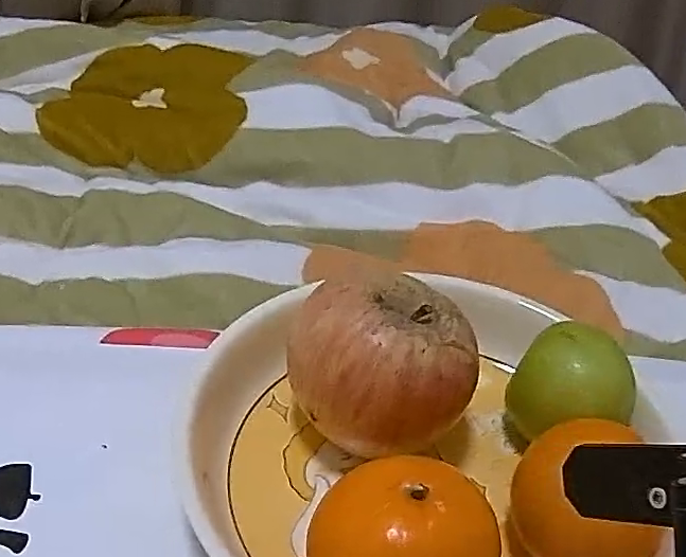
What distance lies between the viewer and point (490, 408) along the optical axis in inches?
13.30

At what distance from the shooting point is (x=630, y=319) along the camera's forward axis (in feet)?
2.31

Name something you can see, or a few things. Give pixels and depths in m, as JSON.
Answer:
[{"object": "striped flowered quilt", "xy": [123, 182], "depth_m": 0.813}, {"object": "red apple", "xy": [381, 363], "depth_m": 0.268}, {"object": "green apple", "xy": [570, 382], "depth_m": 0.297}]

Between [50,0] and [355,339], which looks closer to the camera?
[355,339]

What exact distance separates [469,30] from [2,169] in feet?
2.41

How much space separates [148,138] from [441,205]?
334mm

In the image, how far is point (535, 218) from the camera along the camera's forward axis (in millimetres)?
796

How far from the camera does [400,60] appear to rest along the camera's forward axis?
112.8 centimetres

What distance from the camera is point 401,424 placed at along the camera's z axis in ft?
0.90

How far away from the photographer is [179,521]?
27.9cm

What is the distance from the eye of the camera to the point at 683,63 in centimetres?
133.5

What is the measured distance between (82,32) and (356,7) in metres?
0.49

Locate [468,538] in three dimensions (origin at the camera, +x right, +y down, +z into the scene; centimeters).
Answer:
(3.9, 7.7, 22.9)

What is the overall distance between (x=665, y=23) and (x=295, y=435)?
1.32 meters

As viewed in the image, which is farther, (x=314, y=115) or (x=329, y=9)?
(x=329, y=9)

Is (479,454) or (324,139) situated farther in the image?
(324,139)

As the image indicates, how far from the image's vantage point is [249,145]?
2.759ft

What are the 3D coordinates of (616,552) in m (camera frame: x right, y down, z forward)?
(0.097, 0.089, 0.250)
